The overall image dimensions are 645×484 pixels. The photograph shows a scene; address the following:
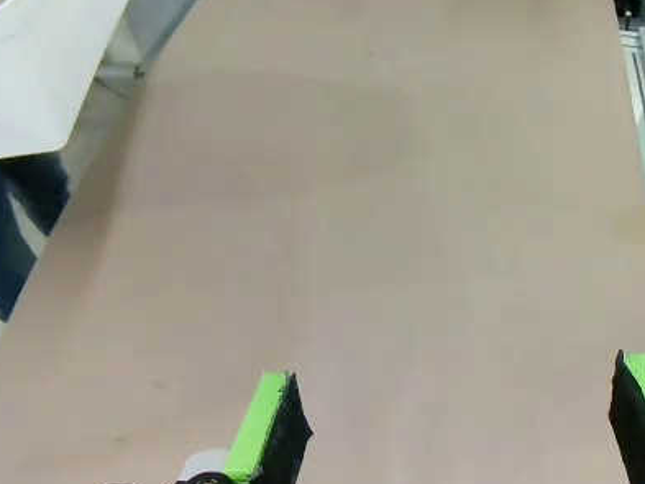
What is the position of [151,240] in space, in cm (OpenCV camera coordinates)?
(-16.9, 0.0, 57.3)

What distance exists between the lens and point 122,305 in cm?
53.3

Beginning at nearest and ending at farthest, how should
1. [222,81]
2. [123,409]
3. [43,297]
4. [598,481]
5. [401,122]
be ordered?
[598,481], [123,409], [43,297], [401,122], [222,81]

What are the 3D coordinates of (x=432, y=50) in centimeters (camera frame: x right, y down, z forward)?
(13.2, -23.6, 69.7)

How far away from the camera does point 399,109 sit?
0.64 meters

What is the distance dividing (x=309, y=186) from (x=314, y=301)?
131 millimetres

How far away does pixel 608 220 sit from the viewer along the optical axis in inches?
20.47

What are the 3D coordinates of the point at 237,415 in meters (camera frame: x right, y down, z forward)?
(-0.070, 0.138, 0.460)

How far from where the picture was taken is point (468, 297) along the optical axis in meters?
0.49

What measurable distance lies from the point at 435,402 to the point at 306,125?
0.34m

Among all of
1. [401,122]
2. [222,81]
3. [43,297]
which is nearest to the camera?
[43,297]

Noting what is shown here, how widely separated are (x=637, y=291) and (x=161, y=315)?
0.42 m

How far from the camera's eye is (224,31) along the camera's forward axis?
0.77 metres

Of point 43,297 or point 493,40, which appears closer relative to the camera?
point 43,297

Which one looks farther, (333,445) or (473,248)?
(473,248)

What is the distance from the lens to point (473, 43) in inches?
27.44

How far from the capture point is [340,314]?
50.3 cm

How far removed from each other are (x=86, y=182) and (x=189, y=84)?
0.589 ft

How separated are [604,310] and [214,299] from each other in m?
0.34

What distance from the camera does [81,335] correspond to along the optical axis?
51.9cm

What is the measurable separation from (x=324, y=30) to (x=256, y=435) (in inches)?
27.67

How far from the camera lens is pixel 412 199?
0.56 m

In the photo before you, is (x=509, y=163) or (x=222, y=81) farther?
(x=222, y=81)
